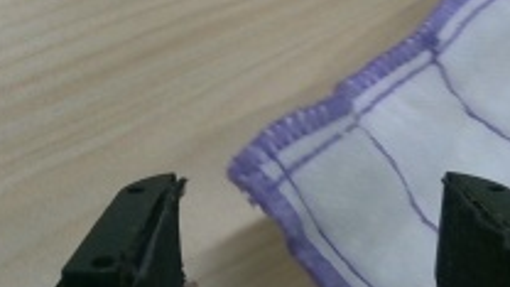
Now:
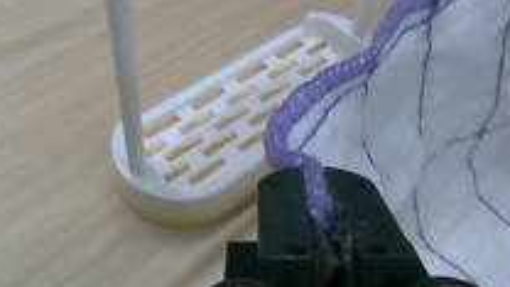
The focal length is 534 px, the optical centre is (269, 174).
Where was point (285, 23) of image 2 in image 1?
out of view
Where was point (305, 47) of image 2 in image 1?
out of view
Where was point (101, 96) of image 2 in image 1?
out of view
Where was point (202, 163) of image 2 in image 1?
out of view
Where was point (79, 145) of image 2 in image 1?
out of view
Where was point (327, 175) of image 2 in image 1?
on the gripper
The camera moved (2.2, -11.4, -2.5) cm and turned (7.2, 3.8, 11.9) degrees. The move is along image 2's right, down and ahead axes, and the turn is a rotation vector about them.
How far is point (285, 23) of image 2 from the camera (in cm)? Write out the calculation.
Match in image 1: out of view, so can't triangulate
Depth ≈ 34.7 cm
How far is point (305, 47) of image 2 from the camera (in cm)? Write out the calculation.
Match in image 1: out of view, so can't triangulate
Depth ≈ 31.6 cm
